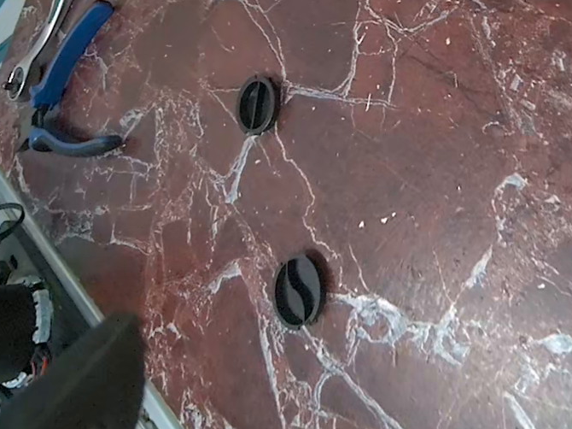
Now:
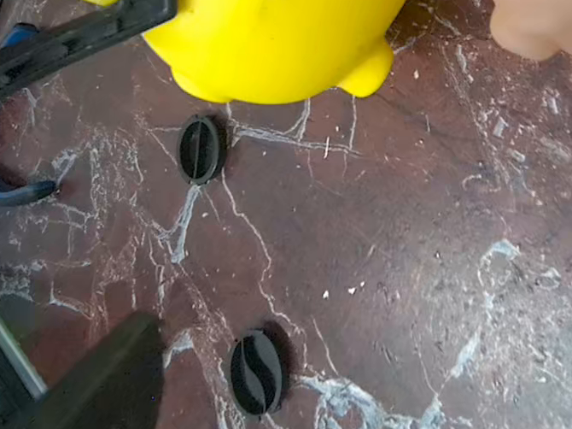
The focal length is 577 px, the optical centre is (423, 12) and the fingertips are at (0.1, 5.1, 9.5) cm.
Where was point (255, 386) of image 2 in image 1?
[296, 302]
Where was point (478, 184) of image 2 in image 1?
[495, 129]
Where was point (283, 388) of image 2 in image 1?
[320, 304]
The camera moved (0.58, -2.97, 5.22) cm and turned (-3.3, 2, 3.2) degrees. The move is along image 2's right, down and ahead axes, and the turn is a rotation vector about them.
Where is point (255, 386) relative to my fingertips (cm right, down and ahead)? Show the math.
In image 1: (296, 302)
Lens distortion: small
Corrected for the turn = (296, 302) rotated by (3.3, -2, -3.2) degrees = (294, 271)
Shift in y = 271 - 386 = -115 px
Pixels from centre = 271 - 12 = 259 px
Depth = (focal length * move down - pixels from centre * move ahead) / shift = (577 * (-2.97) - 259 * 5.22) / (-115) = (-1713.69 - 1351.98) / (-115) = -3065.67 / (-115) = 26.7 cm
Right of the camera ≈ -7.8 cm
Down from the camera ≈ 16.2 cm
From the fingertips = (right, down, depth) - fingertips = (-7.8, 16.2, 26.7) - (0.1, 5.1, 9.5) = (-7.9, 11.1, 17.2) cm
If I closed now, would that point be between the fingertips? no
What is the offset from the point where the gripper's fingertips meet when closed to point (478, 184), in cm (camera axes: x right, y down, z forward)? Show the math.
In image 1: (495, 129)
Lens distortion: small
Corrected for the turn = (495, 129) rotated by (3.3, -2, -3.2) degrees = (479, 91)
Shift in y = 91 - 184 = -93 px
Pixels from centre = 91 - 12 = 79 px
Depth = (focal length * move down - pixels from centre * move ahead) / shift = (577 * (-2.97) - 79 * 5.22) / (-93) = (-1713.69 - 412.38) / (-93) = -2126.07 / (-93) = 22.9 cm
Right of the camera ≈ 2.2 cm
Down from the camera ≈ 6.3 cm
From the fingertips = (right, down, depth) - fingertips = (2.2, 6.3, 22.9) - (0.1, 5.1, 9.5) = (2.1, 1.2, 13.4) cm
If I closed now, would that point be between the fingertips? no
